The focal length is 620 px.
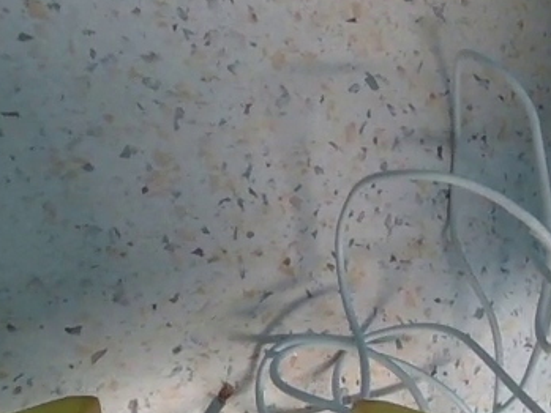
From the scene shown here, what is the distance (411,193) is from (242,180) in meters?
0.051

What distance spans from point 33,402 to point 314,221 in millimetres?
74

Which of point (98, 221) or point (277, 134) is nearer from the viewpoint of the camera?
point (98, 221)

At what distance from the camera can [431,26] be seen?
16.9cm

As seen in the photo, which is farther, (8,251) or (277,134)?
(277,134)

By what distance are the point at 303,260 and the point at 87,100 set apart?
6.3 cm

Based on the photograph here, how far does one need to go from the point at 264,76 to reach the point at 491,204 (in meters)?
0.082

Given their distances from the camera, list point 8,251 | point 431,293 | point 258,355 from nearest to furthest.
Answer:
point 8,251 < point 258,355 < point 431,293

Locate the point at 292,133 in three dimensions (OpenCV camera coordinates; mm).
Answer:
(4, -17, 146)

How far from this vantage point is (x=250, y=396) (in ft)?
0.462

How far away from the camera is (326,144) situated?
0.151 meters

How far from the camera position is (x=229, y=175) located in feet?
0.450

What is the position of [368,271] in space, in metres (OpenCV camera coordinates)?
(0.023, 0.017, 0.159)

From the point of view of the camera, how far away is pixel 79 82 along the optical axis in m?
0.119

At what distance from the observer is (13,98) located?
11.2 centimetres

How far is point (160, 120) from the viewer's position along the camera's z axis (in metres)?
0.128

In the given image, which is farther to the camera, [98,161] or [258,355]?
[258,355]

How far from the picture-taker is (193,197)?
0.435 ft

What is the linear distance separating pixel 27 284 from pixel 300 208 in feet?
0.212

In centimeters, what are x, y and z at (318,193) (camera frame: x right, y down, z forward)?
(1.0, -0.3, 15.0)

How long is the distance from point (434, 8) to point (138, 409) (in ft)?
0.416

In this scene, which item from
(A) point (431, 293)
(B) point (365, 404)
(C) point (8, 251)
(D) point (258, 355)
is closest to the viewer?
(B) point (365, 404)

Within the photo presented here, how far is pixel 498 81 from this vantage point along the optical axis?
0.183 metres
